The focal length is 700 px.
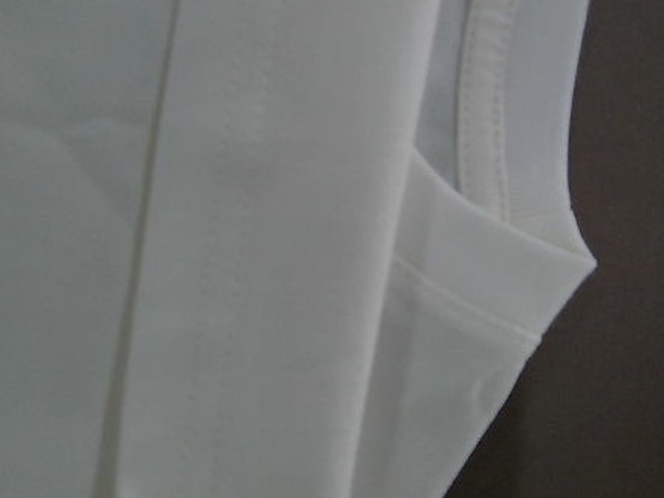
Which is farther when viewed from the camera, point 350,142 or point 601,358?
point 601,358

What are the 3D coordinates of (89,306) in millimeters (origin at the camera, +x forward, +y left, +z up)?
(137, 47, -11)

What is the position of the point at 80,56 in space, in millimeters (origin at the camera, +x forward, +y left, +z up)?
(135, 48, 37)

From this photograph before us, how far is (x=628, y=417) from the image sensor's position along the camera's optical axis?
0.173 meters

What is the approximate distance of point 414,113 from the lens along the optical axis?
0.153m

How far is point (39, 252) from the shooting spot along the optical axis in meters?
0.134

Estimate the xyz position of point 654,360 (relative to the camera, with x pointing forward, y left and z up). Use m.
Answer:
(0.174, -0.082, -0.028)

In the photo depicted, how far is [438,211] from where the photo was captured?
0.508ft

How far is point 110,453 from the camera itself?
13.7 centimetres

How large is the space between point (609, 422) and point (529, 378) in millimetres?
26

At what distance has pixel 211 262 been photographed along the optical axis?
142 millimetres

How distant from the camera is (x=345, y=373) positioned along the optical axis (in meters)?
0.149

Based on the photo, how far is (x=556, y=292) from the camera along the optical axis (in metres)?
0.163

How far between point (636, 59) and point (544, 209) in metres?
0.046

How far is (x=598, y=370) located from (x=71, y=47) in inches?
5.46

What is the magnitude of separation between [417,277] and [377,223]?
0.050ft

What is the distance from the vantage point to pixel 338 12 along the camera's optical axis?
147 mm

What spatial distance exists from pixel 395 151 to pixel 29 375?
87mm

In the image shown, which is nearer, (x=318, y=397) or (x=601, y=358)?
(x=318, y=397)

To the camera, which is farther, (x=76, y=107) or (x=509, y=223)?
(x=509, y=223)

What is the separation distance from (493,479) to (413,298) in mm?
49
